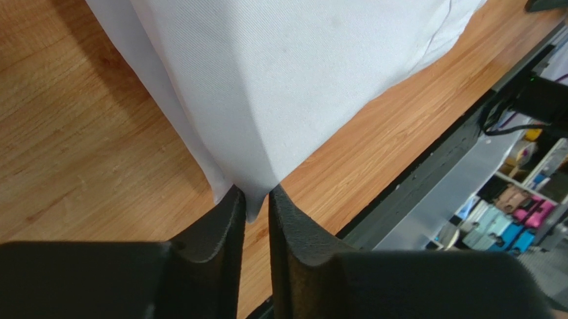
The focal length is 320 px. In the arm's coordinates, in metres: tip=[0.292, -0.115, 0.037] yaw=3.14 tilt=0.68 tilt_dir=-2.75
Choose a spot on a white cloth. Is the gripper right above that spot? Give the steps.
White cloth: at (266, 94)
Spot straight below the gripper: (222, 153)
Offset right in the picture: about 0.005 m
Offset up in the picture: about 0.046 m
Picture right, in the arm's axes = (cos(yaw), sin(yaw)) = (cos(3.14), sin(3.14)) = (-1.000, 0.002)
Picture up, in the arm's axes = (-sin(yaw), cos(yaw)) = (-0.002, -1.000)
Move = offset right * picture right + offset up * picture up = 0.005 * (-1.000, 0.002) + 0.046 * (-0.002, -1.000) = (-0.005, -0.046) m
New position = tip + move = (0.292, -0.115) + (-0.005, -0.046) = (0.287, -0.161) m
Distance to move = sqrt((-0.005)^2 + (-0.046)^2) = 0.046 m
Lined up (within 0.02 m)? 0.046 >= 0.02, so no
